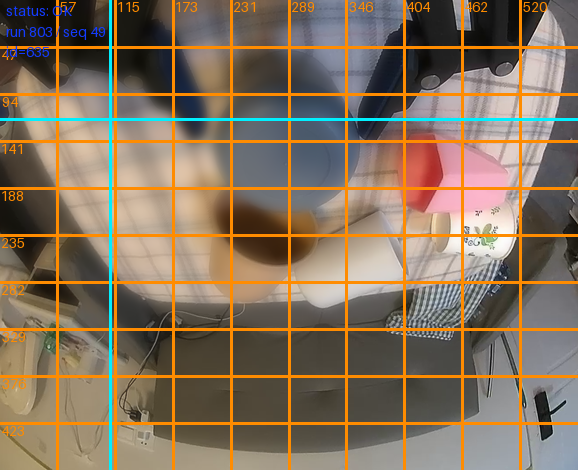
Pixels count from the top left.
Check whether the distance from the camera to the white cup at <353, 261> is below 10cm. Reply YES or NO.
NO
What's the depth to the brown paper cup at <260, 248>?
28.9cm
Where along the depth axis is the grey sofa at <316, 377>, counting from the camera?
79.4cm
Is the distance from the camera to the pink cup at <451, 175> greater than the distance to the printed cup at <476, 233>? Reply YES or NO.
NO
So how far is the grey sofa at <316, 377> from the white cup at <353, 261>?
70.5cm
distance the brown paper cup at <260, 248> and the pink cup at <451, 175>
19.9cm
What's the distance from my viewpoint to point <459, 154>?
17.1cm
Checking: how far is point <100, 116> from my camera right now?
18.3cm
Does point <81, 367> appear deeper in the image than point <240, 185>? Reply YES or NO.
YES
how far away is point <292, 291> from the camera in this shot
36.8cm
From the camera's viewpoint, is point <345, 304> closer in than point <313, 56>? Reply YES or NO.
NO
